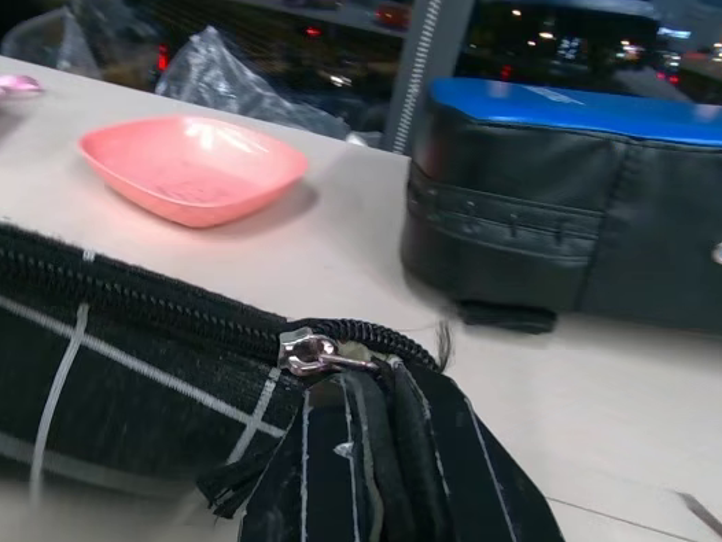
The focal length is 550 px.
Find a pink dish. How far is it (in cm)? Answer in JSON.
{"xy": [196, 170], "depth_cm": 41.0}
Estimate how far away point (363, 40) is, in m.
0.847
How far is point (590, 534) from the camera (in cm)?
22.3
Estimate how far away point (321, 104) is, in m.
0.878
